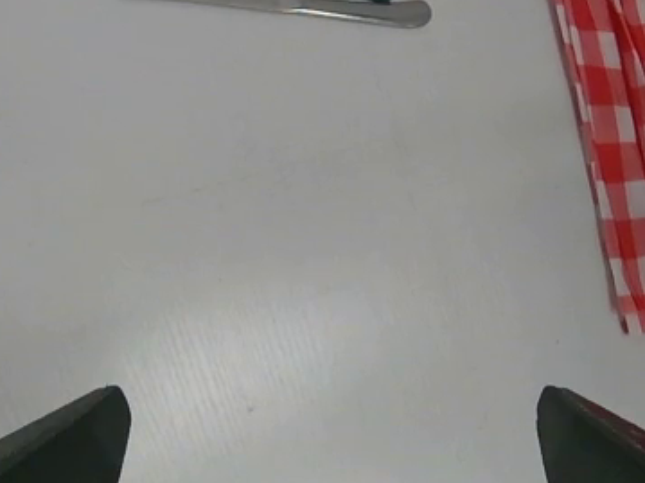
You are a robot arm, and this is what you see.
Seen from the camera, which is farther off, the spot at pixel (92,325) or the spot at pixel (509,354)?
The spot at pixel (509,354)
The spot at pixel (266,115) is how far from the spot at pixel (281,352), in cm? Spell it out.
Fifteen centimetres
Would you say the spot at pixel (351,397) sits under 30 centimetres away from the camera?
No
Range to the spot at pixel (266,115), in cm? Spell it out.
Forty-seven centimetres
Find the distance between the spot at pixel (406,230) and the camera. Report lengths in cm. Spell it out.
Fifty centimetres
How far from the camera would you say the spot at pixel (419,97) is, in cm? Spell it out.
Fifty-two centimetres
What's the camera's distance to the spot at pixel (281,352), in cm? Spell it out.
Forty-four centimetres
